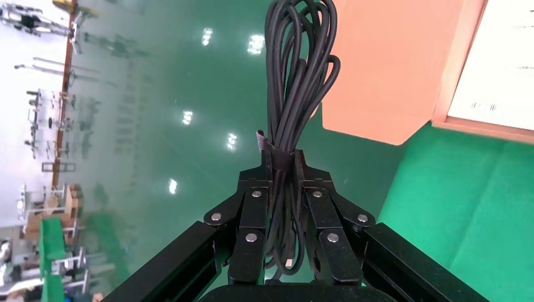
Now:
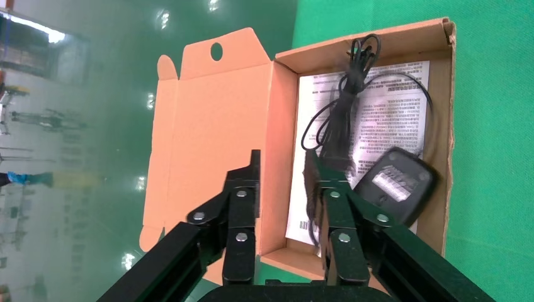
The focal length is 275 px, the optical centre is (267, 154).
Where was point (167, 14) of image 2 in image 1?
out of view
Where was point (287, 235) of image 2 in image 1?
[449, 114]
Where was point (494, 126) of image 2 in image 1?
out of view
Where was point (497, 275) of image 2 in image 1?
out of view
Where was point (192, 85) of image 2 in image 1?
out of view
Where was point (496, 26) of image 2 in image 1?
out of view
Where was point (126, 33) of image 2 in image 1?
out of view
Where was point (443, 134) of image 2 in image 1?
out of view
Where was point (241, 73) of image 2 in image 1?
out of view
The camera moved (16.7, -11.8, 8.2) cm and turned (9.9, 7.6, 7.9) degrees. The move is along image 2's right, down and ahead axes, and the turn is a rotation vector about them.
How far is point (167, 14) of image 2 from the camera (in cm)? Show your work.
Match in image 1: out of view, so can't triangulate
Depth by eye: about 48.8 cm
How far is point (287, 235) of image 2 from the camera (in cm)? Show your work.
Match in image 1: (449, 114)
Lens distortion: small
With the camera's turn undone = (449, 114) rotated by (-9.9, -7.6, -7.9) degrees = (395, 143)
Disparity in x = 395 - 287 = 108 px
Pixels from centre = 395 - 267 = 128 px
Depth = (focal length * move right - pixels from centre * move ahead) / disparity = (275 * 16.7 - 128 * 8.2) / 108 = (4592.5 - 1049.6) / 108 = 3542.9 / 108 = 32.8 cm
